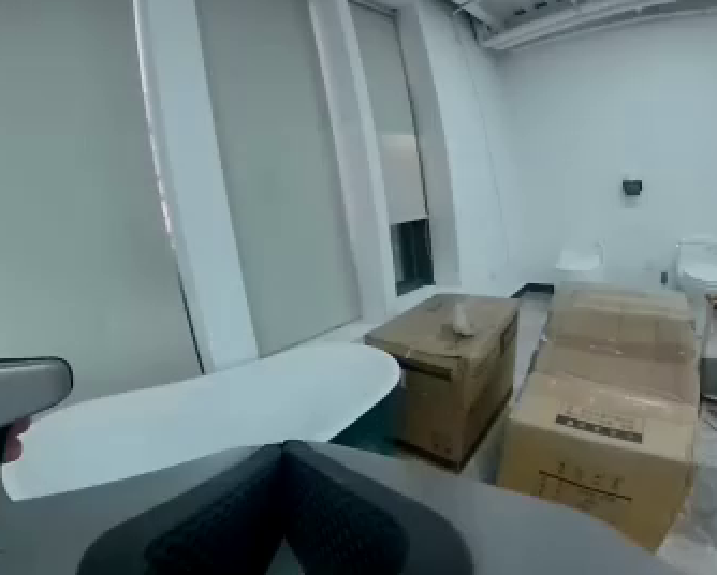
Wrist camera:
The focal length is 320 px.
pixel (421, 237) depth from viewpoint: 2.637 m
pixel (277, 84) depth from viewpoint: 1.497 m
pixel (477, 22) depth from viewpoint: 2.779 m
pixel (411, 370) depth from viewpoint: 1.311 m
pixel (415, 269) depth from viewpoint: 2.717 m
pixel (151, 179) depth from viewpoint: 1.103 m
